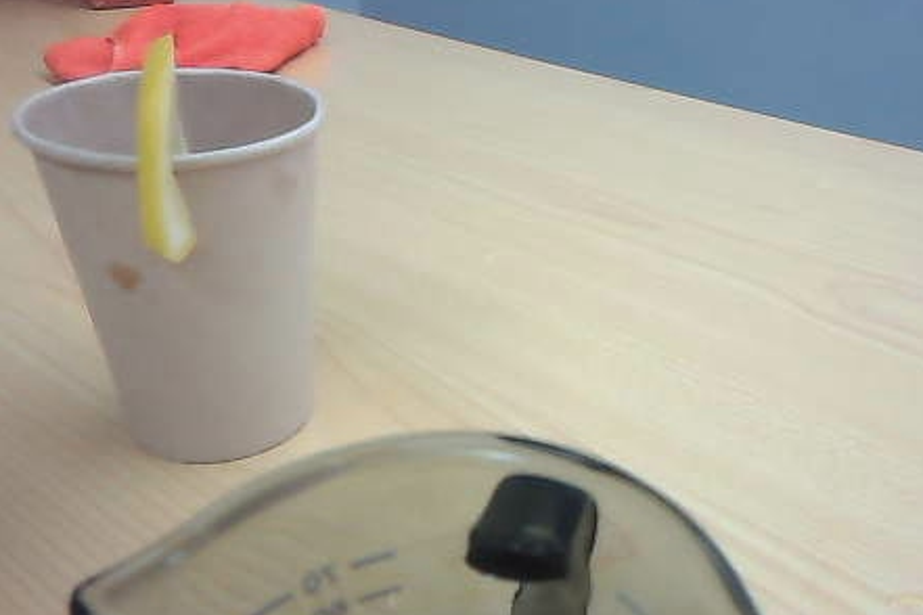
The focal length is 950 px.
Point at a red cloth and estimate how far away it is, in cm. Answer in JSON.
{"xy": [231, 36], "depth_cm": 60.5}
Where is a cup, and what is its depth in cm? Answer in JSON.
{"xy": [208, 333], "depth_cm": 24.4}
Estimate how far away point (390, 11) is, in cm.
233.2
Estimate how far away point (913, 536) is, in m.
0.253
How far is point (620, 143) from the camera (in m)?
0.520
